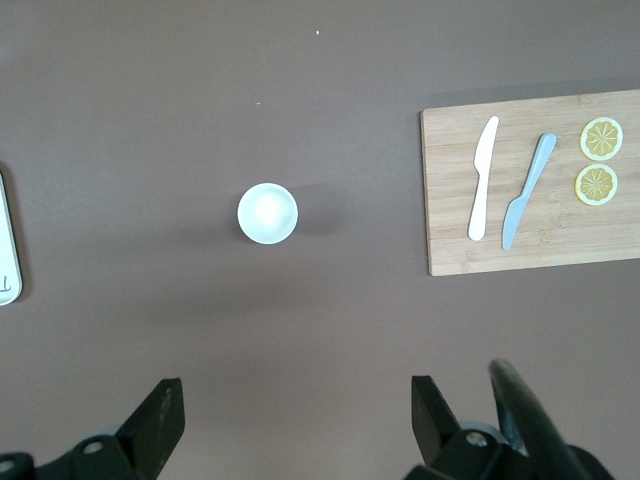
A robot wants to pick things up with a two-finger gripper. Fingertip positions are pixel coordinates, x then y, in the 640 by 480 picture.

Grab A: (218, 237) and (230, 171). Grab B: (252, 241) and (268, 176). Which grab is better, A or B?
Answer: B

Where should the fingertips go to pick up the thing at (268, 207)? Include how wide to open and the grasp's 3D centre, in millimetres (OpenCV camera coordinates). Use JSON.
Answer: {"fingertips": [[257, 181], [286, 241]], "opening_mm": 90, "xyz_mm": [-69, -40, 528]}

